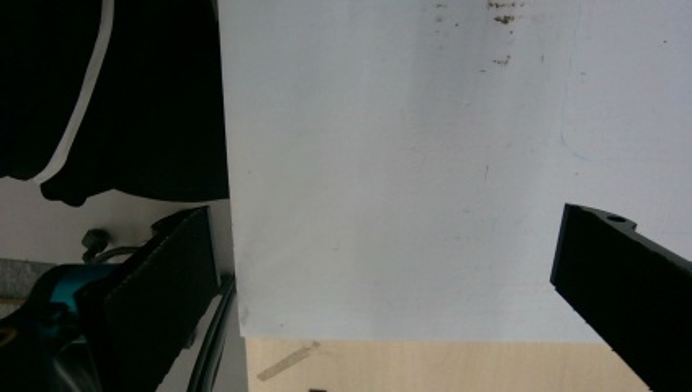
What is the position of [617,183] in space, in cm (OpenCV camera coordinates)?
(25.5, -1.1, 33.0)

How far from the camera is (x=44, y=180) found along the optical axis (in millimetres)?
392

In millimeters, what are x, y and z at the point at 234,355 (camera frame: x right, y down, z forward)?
(-380, 546, 1205)

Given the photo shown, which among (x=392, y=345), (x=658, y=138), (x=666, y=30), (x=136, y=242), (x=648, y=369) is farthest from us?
(x=136, y=242)

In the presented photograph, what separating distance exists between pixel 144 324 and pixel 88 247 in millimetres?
1248

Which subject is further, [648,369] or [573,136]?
[573,136]

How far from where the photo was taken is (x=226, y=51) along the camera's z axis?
30.2 cm

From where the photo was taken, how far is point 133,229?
3.595 feet

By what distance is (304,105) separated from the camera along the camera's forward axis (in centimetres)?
31.3

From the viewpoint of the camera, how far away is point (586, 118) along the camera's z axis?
314mm

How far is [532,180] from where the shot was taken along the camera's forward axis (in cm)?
32.9

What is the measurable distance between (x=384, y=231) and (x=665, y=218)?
0.885 ft

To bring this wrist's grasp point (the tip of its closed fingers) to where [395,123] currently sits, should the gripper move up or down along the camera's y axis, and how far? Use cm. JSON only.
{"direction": "up", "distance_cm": 7.1}

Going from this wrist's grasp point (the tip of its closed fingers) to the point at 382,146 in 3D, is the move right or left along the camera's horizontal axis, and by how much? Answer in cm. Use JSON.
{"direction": "right", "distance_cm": 2.5}

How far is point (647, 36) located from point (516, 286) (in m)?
0.248

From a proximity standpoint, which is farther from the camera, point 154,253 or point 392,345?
point 392,345

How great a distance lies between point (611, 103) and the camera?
1.020ft

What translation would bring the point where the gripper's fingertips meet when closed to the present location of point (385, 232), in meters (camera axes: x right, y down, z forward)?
(0.030, 0.030, 0.231)

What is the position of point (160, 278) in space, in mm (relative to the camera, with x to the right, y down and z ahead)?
(-39, 18, 75)

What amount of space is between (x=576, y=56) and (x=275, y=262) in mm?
330

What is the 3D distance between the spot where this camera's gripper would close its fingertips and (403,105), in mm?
222

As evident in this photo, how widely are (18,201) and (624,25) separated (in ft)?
4.783

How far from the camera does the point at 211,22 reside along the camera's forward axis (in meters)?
0.390

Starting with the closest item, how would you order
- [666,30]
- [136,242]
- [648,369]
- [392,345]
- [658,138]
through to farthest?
1. [648,369]
2. [666,30]
3. [658,138]
4. [392,345]
5. [136,242]

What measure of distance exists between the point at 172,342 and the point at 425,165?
27.8 centimetres

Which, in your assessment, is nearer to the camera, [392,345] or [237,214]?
[237,214]

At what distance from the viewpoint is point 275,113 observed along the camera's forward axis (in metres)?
0.316
